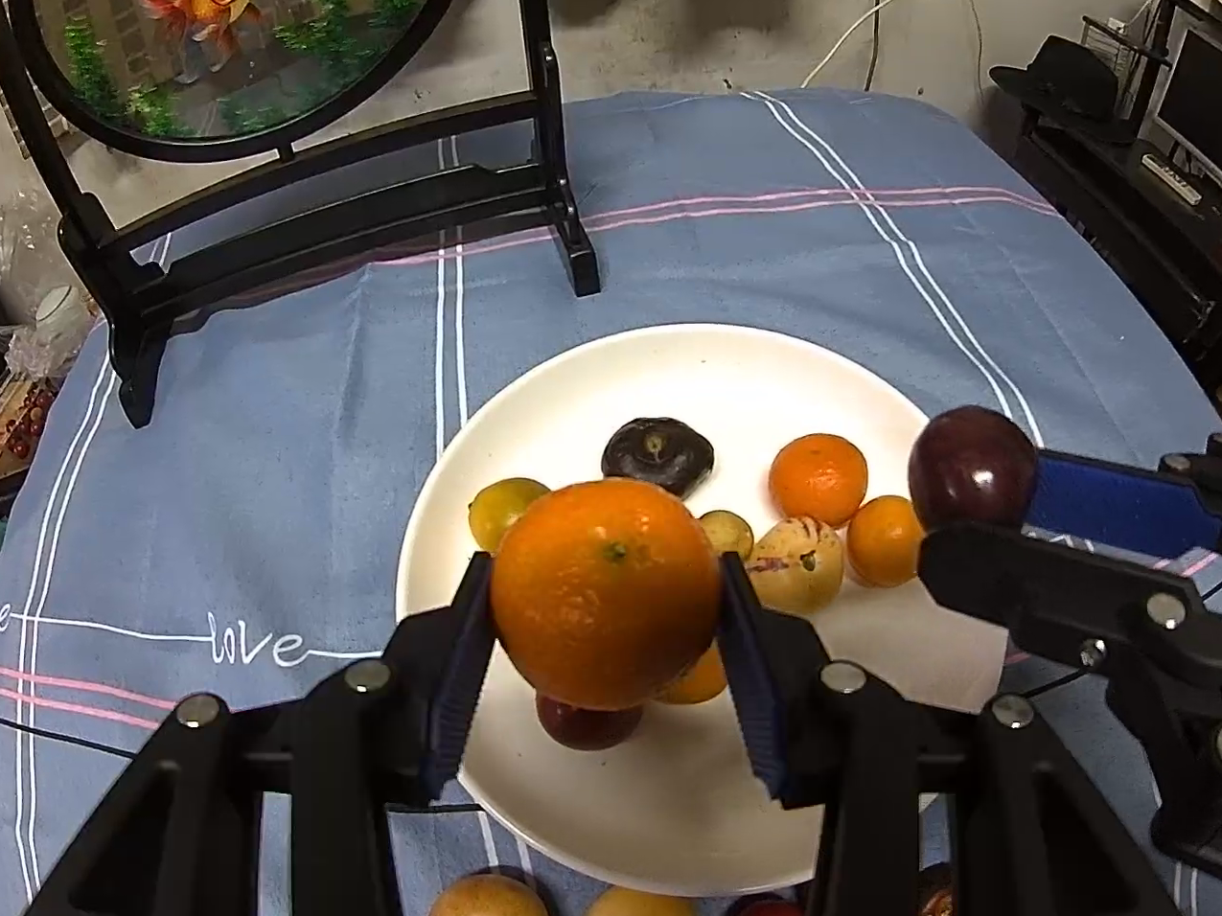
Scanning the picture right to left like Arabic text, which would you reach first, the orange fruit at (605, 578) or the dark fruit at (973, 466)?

The dark fruit

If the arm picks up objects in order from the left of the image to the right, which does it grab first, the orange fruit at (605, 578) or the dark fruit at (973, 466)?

The orange fruit

